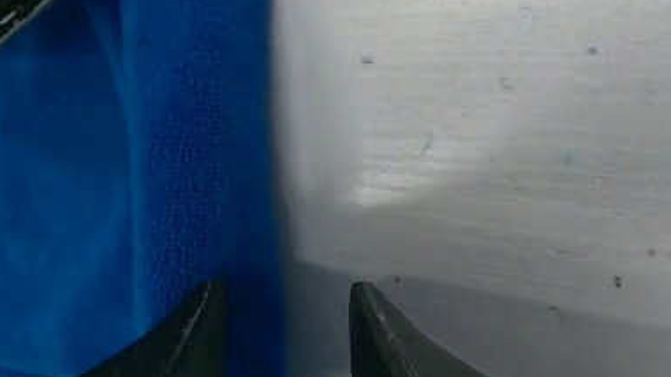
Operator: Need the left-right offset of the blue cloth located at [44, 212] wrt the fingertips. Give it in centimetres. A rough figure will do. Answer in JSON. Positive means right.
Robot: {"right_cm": -7}
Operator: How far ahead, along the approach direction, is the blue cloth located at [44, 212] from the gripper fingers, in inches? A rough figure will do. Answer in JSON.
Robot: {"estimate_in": 2}
